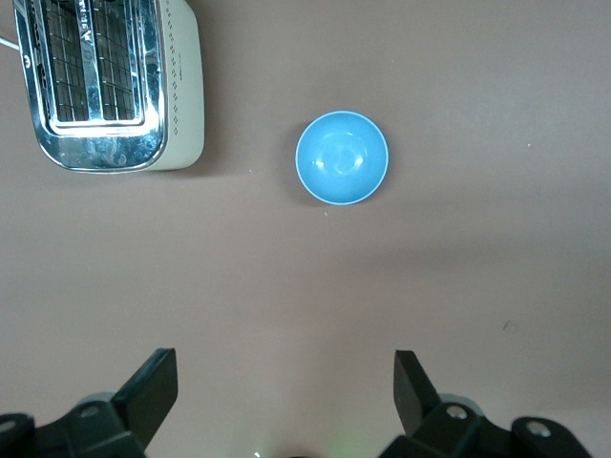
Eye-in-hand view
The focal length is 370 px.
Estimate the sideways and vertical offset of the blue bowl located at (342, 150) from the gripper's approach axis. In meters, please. right by 0.06 meters, up by 0.15 meters
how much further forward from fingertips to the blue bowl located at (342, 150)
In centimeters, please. 42 centimeters
